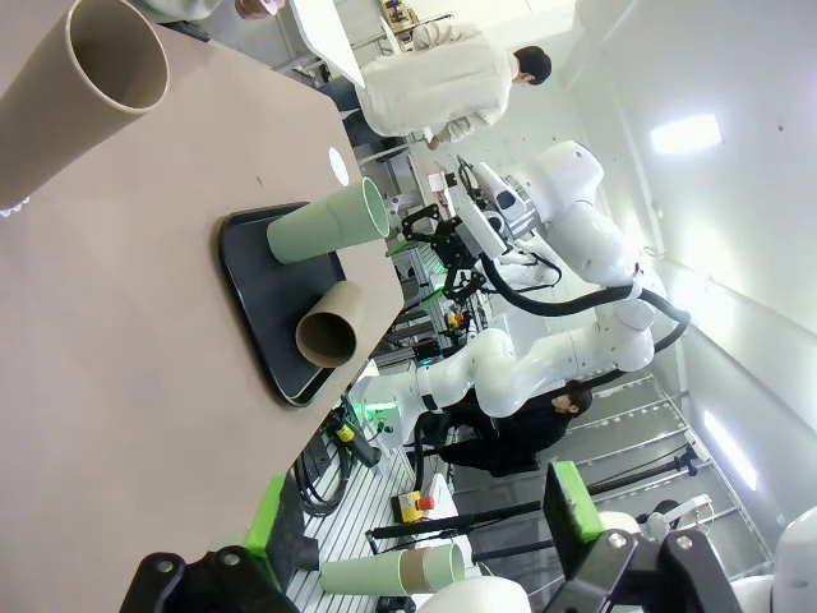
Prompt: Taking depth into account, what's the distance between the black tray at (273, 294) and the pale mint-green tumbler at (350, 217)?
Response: 14.7 centimeters

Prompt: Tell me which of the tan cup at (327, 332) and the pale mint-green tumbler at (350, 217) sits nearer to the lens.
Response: the pale mint-green tumbler

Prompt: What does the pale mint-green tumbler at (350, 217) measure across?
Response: 7.3 centimeters

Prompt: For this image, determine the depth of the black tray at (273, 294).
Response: 61.0 centimeters

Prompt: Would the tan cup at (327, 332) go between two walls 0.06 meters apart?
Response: no

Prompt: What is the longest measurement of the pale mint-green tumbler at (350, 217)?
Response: 17.1 centimeters

